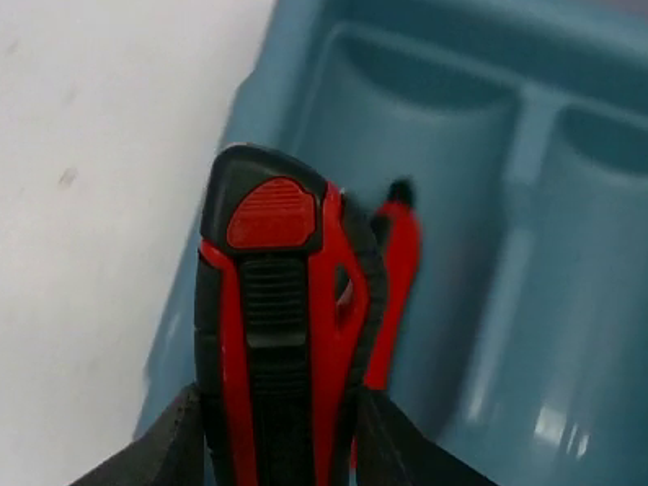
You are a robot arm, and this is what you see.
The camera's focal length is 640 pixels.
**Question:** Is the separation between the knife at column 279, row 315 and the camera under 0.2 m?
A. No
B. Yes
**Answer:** B

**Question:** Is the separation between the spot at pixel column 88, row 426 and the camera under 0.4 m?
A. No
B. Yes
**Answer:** B

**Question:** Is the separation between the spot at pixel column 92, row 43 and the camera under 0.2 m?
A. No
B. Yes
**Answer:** A

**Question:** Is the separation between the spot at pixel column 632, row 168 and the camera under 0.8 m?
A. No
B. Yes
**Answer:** B

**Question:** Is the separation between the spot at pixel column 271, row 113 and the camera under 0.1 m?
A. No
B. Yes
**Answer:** A

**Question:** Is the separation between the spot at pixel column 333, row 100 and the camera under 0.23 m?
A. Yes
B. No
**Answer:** B

